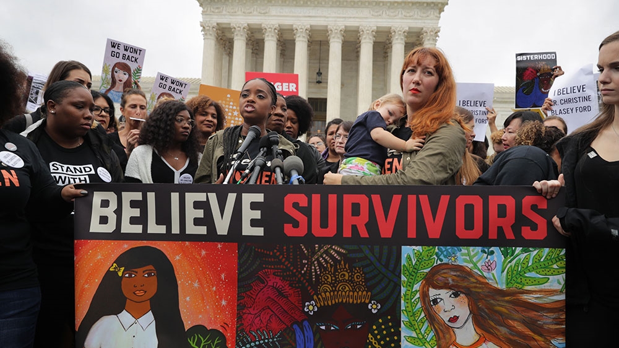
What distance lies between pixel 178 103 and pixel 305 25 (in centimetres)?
3236

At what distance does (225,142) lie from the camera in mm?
3520

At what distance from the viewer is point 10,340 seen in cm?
228

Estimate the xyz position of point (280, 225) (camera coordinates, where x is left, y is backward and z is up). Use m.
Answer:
(0.17, -2.46, -0.29)

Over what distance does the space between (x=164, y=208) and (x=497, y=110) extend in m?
31.8

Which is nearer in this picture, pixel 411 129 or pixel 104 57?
pixel 411 129

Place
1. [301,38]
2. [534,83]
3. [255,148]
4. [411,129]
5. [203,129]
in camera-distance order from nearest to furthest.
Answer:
[411,129], [255,148], [203,129], [534,83], [301,38]

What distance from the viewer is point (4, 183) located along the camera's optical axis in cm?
225

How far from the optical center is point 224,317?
7.95 feet

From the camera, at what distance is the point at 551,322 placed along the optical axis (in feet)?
7.57

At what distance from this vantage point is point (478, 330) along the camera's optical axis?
2.33 m

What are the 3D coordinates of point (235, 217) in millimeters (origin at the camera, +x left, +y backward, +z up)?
(424, -2477, -250)

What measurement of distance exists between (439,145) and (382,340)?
1.15m

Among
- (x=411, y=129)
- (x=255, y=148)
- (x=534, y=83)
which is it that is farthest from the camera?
(x=534, y=83)

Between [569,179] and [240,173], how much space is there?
2.09 metres

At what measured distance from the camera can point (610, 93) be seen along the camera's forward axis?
226 centimetres

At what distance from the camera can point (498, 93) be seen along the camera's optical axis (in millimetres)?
31188

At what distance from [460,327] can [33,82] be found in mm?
7015

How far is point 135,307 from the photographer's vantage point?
2.48 meters

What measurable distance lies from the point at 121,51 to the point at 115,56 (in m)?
0.14

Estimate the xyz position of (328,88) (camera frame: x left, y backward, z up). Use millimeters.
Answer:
(-1545, -34281, 6746)

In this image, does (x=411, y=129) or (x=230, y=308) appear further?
(x=411, y=129)
